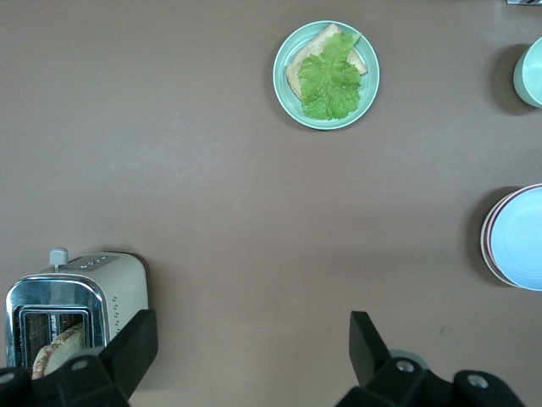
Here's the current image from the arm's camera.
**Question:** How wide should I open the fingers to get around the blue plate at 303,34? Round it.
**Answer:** 8 in

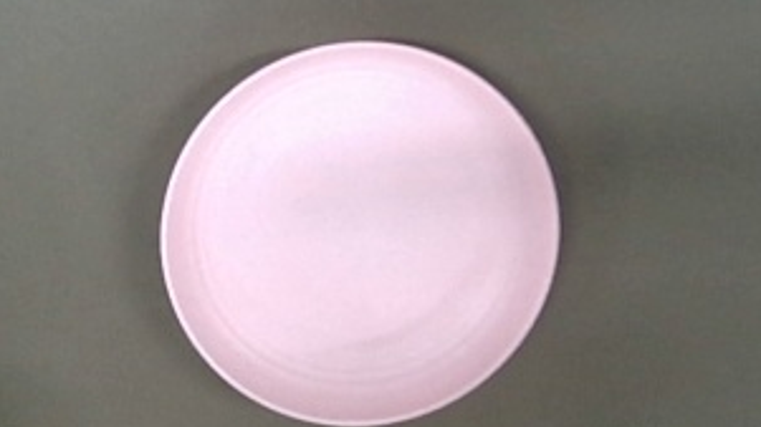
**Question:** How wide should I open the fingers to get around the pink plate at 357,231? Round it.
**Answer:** 8 in

